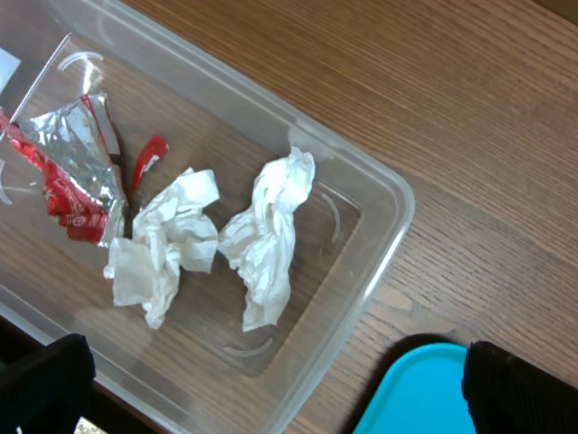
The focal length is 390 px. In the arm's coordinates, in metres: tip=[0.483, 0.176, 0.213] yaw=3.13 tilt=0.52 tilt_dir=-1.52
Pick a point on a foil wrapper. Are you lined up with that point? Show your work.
Foil wrapper: pixel (65, 139)
Spot straight below the gripper: (287, 282)
Error right in the picture ≈ -0.178 m
Error up in the picture ≈ 0.109 m
Picture right, in the arm's axes = (cos(yaw), sin(yaw)) = (cos(3.13), sin(3.13)) = (-1.000, 0.012)
Picture up, in the arm's axes = (-sin(yaw), cos(yaw)) = (-0.012, -1.000)
Move = error right × picture right + error up × picture up = -0.178 × (-1.000, 0.012) + 0.109 × (-0.012, -1.000) = (0.177, -0.111) m
Target = tip + move = (0.483, 0.176) + (0.177, -0.111) = (0.660, 0.065) m
Length of the move = √(0.177² + (-0.111)²) = 0.209 m
Lined up (within 0.02 m)? 0.209 ≥ 0.02, so no
